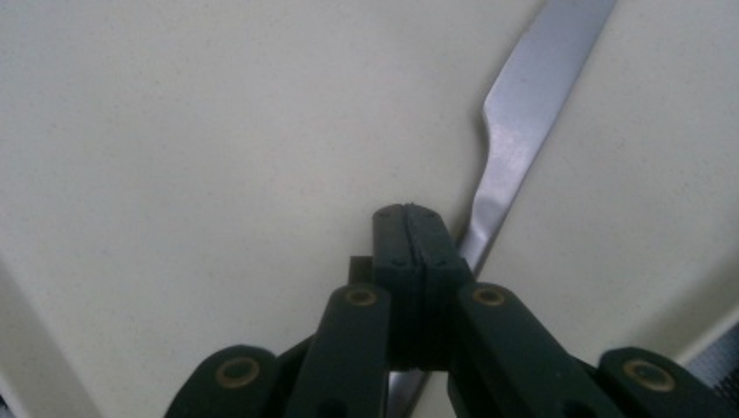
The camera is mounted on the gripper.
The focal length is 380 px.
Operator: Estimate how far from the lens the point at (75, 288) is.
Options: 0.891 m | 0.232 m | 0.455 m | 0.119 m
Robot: 0.119 m
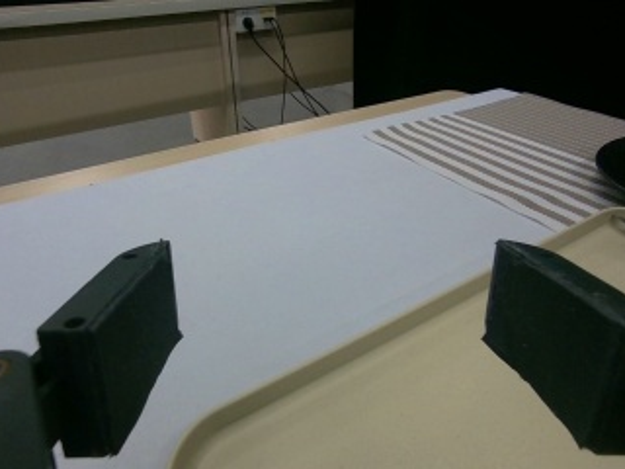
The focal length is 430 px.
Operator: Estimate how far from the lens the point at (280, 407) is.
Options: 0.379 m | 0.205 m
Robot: 0.205 m
